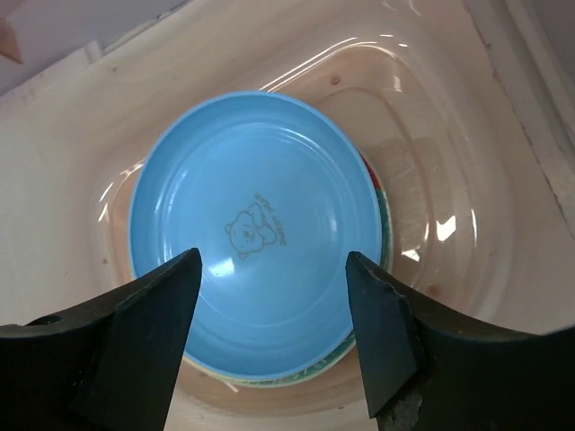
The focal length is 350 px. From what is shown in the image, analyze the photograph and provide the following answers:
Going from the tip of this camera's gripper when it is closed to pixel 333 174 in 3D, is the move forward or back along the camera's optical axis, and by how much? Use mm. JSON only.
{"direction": "forward", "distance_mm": 84}

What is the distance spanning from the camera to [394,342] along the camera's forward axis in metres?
0.086

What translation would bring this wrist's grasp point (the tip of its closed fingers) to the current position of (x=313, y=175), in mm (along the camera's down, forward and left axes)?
(-48, 96, -24)

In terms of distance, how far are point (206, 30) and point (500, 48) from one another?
0.842ft

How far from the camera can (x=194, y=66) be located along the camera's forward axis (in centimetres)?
34.1

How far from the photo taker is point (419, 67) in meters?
0.270

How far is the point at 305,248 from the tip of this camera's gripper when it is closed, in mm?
102

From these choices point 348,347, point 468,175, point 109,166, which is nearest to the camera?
point 348,347

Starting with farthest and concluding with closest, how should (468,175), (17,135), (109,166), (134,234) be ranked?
(17,135), (109,166), (134,234), (468,175)

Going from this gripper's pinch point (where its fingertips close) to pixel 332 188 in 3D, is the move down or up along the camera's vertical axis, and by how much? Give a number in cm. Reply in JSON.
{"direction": "up", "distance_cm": 3.9}

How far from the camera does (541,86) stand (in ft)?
0.791

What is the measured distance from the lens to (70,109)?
393 millimetres

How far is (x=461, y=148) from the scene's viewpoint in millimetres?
255

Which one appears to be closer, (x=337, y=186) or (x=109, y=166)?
(x=337, y=186)

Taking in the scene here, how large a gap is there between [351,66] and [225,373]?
0.257m

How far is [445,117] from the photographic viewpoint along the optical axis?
261 millimetres

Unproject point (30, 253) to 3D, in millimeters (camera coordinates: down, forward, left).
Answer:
(37, 396, 293)

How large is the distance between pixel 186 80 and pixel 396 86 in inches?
7.86

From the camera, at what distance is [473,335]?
0.210 feet

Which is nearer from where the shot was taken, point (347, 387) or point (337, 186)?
point (337, 186)

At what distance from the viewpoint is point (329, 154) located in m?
0.233

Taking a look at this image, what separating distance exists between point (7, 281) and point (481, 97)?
516mm

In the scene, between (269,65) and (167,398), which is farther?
(269,65)

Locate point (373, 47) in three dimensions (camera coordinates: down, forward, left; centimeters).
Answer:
(-14.1, 28.3, -6.9)

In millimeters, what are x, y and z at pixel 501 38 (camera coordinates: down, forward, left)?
(-132, 252, -155)

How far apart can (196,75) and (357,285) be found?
0.945 ft

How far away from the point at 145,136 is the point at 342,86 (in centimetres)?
20.2
